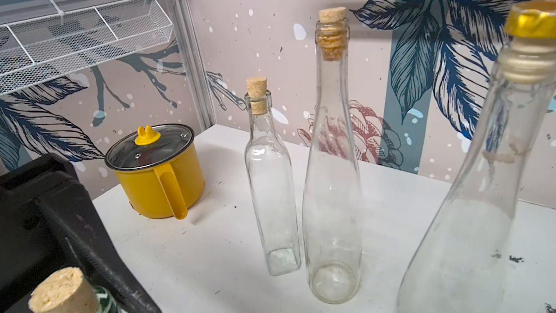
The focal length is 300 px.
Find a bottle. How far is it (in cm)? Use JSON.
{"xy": [266, 158], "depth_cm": 36.2}
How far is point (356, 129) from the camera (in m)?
0.688
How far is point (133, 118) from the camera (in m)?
0.797
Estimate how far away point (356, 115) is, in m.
0.672
